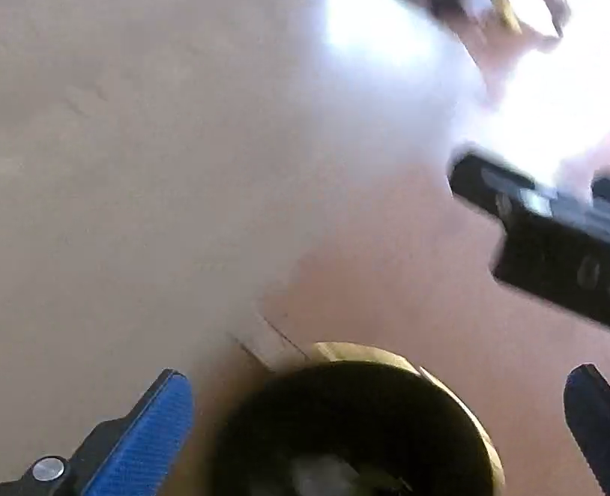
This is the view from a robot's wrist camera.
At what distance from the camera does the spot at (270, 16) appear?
approx. 342 mm
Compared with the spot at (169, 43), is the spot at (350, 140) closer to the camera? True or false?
true
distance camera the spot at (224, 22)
approx. 328 mm
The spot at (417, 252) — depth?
approx. 852 mm
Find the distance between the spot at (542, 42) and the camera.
approx. 1536 mm
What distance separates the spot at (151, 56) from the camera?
approx. 290 mm
